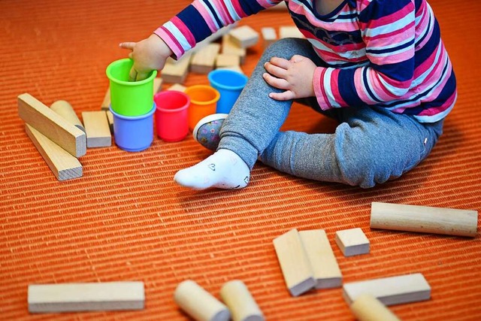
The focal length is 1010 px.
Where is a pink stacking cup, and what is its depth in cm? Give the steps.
Location: (171, 115)
Opposite edges: (170, 90), (173, 140)
Apparent span = sqrt((173 - 170)**2 + (140 - 90)**2) = 50 px
Physical span ~ 8.1 cm
Depth = focal length * physical span / apparent span = 1010 * 8.1 / 50 = 163.6 cm
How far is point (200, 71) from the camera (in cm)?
183.0
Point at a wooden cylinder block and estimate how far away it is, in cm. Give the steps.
Location: (424, 219)
Opposite edges: (370, 214), (477, 223)
Apparent span = sqrt((477 - 370)**2 + (223 - 214)**2) = 107 px
Physical span ~ 15.5 cm
Depth = focal length * physical span / apparent span = 1010 * 15.5 / 107 = 146.3 cm
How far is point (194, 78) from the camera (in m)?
1.82
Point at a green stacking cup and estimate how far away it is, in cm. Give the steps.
Location: (129, 89)
Opposite edges: (114, 61), (143, 114)
Apparent span = sqrt((143 - 114)**2 + (114 - 61)**2) = 60 px
Physical span ~ 9.3 cm
Depth = focal length * physical span / apparent span = 1010 * 9.3 / 60 = 156.6 cm
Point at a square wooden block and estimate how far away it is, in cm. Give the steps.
Location: (352, 242)
Opposite edges: (336, 236), (368, 248)
Apparent span = sqrt((368 - 336)**2 + (248 - 236)**2) = 34 px
Physical span ~ 4.9 cm
Depth = focal length * physical span / apparent span = 1010 * 4.9 / 34 = 145.6 cm
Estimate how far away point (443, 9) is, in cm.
207.6
